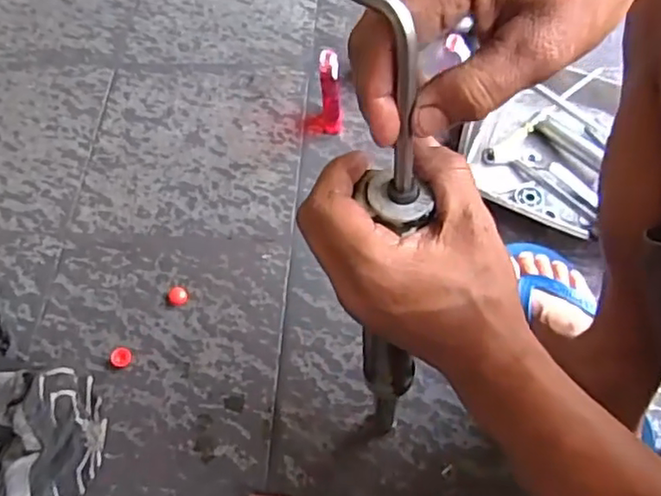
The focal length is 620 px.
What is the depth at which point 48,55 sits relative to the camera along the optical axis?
943mm

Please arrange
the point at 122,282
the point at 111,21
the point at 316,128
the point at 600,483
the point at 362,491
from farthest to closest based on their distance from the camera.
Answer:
the point at 111,21, the point at 316,128, the point at 122,282, the point at 362,491, the point at 600,483

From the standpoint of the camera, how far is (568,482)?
29.6cm

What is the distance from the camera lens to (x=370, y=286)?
0.964 ft

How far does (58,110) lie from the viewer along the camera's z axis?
89.5 cm

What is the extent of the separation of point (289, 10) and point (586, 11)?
2.588 ft

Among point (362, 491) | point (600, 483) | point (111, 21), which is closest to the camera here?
point (600, 483)

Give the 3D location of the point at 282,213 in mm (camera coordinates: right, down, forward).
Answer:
(-62, -44, 797)

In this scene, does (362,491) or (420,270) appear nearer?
(420,270)

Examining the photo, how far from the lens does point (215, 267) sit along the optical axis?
76.8 centimetres

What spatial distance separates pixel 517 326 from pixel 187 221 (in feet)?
1.874

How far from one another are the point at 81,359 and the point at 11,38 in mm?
566

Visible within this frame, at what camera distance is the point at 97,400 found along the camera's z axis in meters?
0.685

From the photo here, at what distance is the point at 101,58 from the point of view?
93.8 cm

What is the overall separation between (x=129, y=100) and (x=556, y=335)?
66.1 cm

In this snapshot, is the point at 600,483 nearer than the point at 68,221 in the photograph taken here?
Yes

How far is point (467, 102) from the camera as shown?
25.4 cm

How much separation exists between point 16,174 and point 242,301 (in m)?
0.377

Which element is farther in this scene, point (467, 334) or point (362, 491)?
point (362, 491)

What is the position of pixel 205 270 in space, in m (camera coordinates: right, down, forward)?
(-0.156, 0.028, 0.767)

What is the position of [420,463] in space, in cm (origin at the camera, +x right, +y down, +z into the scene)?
(9.4, 22.6, 65.1)

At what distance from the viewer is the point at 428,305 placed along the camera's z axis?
29.4cm

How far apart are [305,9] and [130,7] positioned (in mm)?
283
